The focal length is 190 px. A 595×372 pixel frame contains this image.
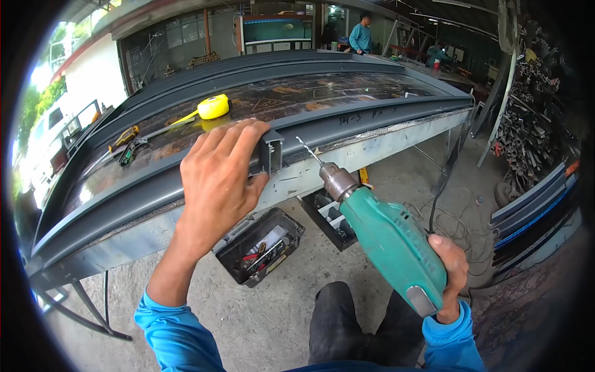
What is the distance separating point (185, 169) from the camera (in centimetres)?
16.2

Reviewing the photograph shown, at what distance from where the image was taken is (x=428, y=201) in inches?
46.52

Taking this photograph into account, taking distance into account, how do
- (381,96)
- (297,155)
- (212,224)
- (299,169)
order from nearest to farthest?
(212,224) < (297,155) < (299,169) < (381,96)

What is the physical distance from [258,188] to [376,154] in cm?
27.6

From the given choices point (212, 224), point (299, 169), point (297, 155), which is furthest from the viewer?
point (299, 169)

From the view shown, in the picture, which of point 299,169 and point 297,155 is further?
point 299,169

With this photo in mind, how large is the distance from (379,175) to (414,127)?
1.025 metres

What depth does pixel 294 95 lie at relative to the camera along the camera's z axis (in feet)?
1.558

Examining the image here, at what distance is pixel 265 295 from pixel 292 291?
0.432ft

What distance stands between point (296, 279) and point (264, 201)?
70.1cm

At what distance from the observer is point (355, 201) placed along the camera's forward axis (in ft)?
0.556

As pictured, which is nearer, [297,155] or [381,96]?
[297,155]

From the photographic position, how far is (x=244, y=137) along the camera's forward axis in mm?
169

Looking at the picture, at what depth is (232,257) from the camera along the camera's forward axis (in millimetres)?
853

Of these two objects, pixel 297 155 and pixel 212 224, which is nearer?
pixel 212 224

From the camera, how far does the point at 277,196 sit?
11.98 inches

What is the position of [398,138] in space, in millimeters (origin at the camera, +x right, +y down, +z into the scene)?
(218, -103, 392)

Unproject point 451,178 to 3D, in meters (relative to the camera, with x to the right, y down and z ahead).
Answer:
(1.385, -0.047, 1.382)

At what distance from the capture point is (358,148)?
33.8 cm

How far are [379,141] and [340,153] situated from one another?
0.104 m

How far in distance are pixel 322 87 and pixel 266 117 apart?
27.5cm

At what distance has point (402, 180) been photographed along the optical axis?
1349 mm

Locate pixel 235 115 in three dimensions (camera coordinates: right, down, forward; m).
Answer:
(-0.151, -0.149, 0.383)
